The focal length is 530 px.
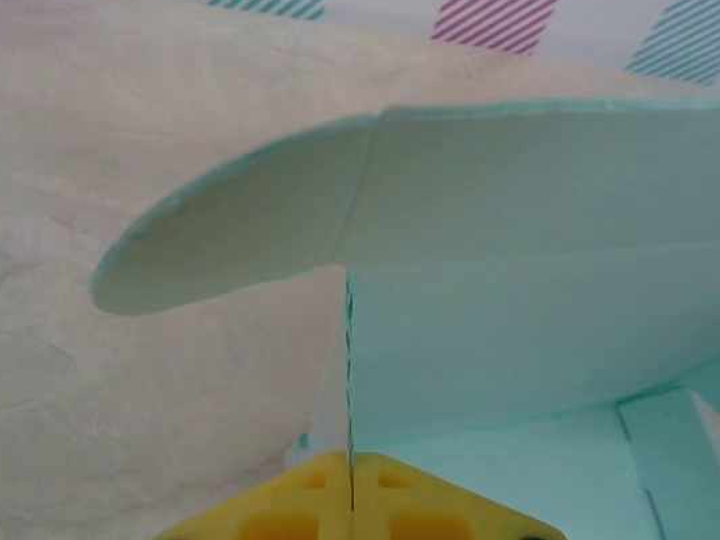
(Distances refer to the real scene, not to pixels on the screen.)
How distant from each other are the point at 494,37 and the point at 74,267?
13.97 inches

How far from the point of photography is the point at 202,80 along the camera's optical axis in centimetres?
33.9

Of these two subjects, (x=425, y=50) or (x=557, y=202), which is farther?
(x=425, y=50)

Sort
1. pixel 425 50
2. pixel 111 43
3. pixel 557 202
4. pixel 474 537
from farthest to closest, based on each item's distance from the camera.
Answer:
pixel 425 50, pixel 111 43, pixel 557 202, pixel 474 537

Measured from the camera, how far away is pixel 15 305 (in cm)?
23.2

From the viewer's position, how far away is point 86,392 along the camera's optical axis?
21.7 centimetres

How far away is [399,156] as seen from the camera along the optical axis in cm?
7.5

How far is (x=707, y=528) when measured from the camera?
0.202 m

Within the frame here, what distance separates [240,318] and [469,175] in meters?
0.186

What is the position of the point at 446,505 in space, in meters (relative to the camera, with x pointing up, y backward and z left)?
(-0.032, -0.071, -0.012)

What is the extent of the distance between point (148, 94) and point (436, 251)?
0.934 ft

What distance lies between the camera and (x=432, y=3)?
0.404 metres

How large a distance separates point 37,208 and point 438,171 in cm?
25.3

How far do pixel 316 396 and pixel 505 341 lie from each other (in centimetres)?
11.2

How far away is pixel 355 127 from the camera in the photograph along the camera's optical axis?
0.069 meters

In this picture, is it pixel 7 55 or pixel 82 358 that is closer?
pixel 82 358

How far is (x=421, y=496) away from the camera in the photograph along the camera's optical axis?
0.241 feet

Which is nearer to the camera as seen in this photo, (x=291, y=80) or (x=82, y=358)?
(x=82, y=358)

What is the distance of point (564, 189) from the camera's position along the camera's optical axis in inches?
3.68

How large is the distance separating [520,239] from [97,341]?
198 millimetres

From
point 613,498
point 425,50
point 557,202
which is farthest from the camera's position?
point 425,50

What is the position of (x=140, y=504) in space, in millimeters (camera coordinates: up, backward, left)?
(-90, -198, 84)

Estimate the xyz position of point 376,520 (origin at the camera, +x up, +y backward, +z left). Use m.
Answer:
(-0.032, -0.067, -0.002)
